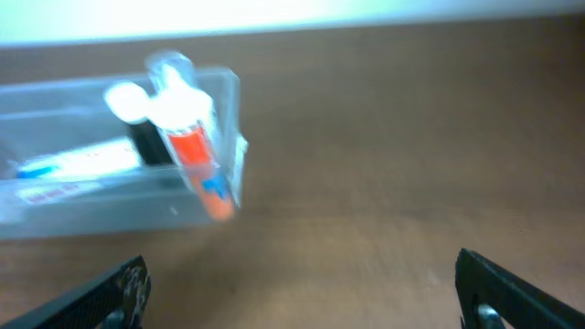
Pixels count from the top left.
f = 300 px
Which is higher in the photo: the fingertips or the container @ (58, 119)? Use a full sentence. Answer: The container @ (58, 119) is higher in the photo.
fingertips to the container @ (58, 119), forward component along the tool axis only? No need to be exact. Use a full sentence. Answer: For the fingertips to be even with the container @ (58, 119), the arm must advance 10 in.
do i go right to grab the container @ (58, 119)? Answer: no
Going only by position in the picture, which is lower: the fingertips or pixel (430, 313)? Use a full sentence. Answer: In the picture, pixel (430, 313) appears lower than the fingertips.
